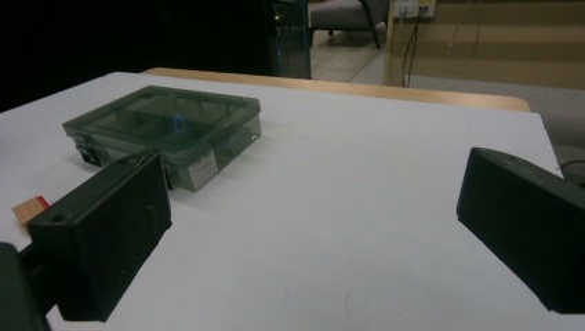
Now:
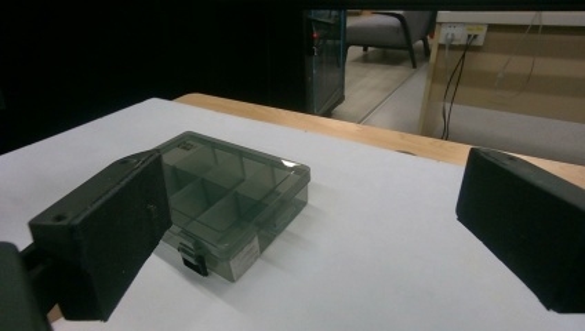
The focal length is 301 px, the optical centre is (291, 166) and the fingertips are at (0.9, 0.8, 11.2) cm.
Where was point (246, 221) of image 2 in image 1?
[200, 136]
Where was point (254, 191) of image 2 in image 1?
[208, 119]
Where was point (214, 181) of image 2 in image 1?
[173, 117]
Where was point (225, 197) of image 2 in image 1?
[183, 126]
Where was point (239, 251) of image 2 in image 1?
[196, 160]
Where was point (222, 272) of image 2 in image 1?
[185, 184]
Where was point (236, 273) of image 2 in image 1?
[196, 183]
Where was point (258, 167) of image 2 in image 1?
[214, 106]
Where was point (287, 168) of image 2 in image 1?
[239, 103]
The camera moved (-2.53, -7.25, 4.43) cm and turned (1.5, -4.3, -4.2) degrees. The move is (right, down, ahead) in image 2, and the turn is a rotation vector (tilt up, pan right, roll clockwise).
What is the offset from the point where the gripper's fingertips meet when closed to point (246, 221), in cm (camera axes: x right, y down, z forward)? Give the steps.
Match in image 1: (200, 136)
Lens distortion: small
Corrected for the turn = (200, 136) rotated by (-1.5, 4.3, 4.2) degrees = (226, 139)
Parallax in y = 139 - 221 = -82 px
Pixels from centre = 139 - 166 = -27 px
Depth = (focal length * move down - pixels from centre * move ahead) / parallax = (301 * (-7.25) - (-27) * 4.43) / (-82) = (-2182.25 - (-119.61)) / (-82) = -2062.64 / (-82) = 25.2 cm
Right of the camera = (x - centre x) * depth / focal length = (246 - 291) * 25.2 / 301 = -3.8 cm
Down from the camera = (y - centre y) * depth / focal length = (221 - 166) * 25.2 / 301 = 4.6 cm
Offset = (right, down, depth) - fingertips = (-3.8, 4.6, 25.2) - (0.9, 0.8, 11.2) = (-4.7, 3.8, 14.0) cm
Between the fingers? no
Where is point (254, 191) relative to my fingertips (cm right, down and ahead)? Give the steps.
Match in image 1: (208, 119)
Lens distortion: small
Corrected for the turn = (208, 119) rotated by (-1.5, 4.3, 4.2) degrees = (235, 123)
Parallax in y = 123 - 191 = -68 px
Pixels from centre = 123 - 166 = -43 px
Depth = (focal length * move down - pixels from centre * move ahead) / parallax = (301 * (-7.25) - (-43) * 4.43) / (-68) = (-2182.25 - (-190.49)) / (-68) = -1991.76 / (-68) = 29.3 cm
Right of the camera = (x - centre x) * depth / focal length = (254 - 291) * 29.3 / 301 = -3.6 cm
Down from the camera = (y - centre y) * depth / focal length = (191 - 166) * 29.3 / 301 = 2.4 cm
Offset = (right, down, depth) - fingertips = (-3.6, 2.4, 29.3) - (0.9, 0.8, 11.2) = (-4.5, 1.6, 18.1) cm
Between the fingers? no
